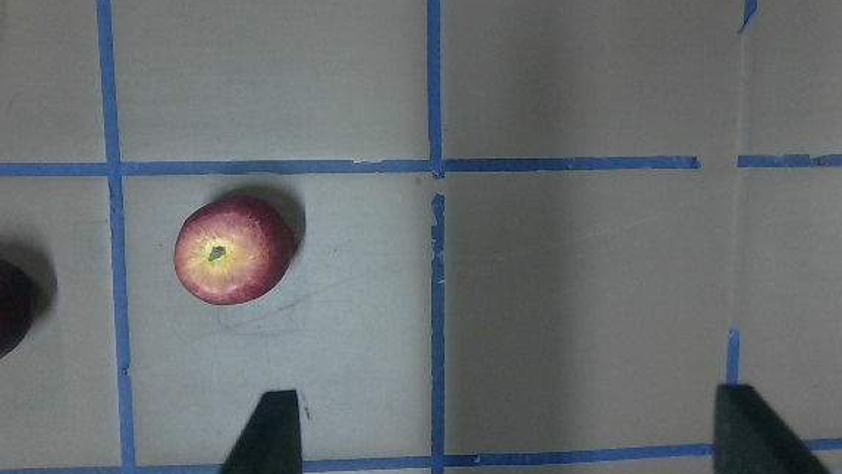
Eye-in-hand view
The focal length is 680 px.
<question>If a pointer moved straight across the picture from left to right, would it pass the red apple at column 235, row 244 before the maroon apple at column 3, row 288?</question>
<answer>No</answer>
<question>Seen by the camera, which item is not farther right, the maroon apple at column 3, row 288 or the red apple at column 235, row 244?</question>
<answer>The maroon apple</answer>
